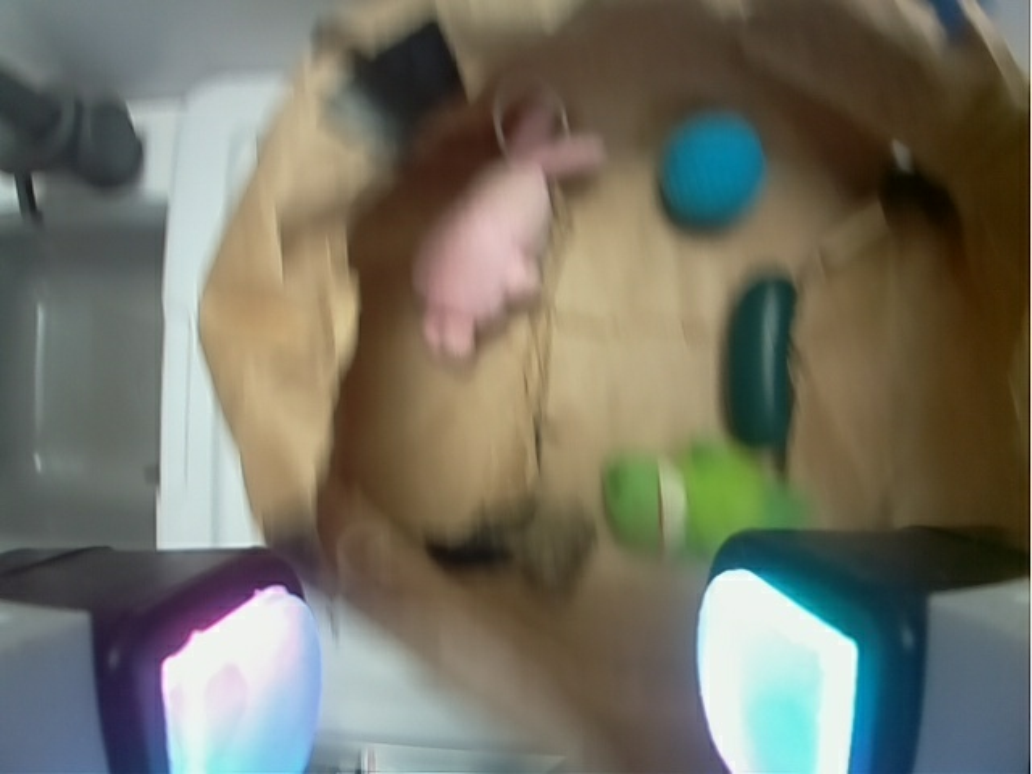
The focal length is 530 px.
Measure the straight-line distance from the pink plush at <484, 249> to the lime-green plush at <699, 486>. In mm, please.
120mm
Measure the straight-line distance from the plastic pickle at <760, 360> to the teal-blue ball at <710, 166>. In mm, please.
76mm
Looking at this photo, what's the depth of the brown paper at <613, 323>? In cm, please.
It's 22.8cm away.
